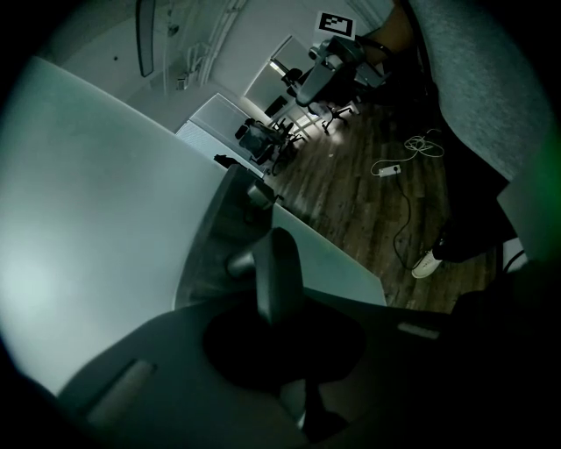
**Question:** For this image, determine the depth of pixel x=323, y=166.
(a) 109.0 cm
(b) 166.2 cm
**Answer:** b

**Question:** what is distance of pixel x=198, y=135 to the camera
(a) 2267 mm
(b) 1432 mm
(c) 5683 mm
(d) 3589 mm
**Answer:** a

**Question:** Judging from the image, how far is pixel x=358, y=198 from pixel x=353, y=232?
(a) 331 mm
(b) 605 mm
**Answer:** a

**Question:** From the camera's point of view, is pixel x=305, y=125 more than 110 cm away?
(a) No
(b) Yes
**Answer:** b

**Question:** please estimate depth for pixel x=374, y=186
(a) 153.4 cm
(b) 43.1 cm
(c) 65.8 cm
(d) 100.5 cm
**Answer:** d

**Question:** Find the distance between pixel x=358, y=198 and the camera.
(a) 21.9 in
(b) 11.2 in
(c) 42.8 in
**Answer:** c

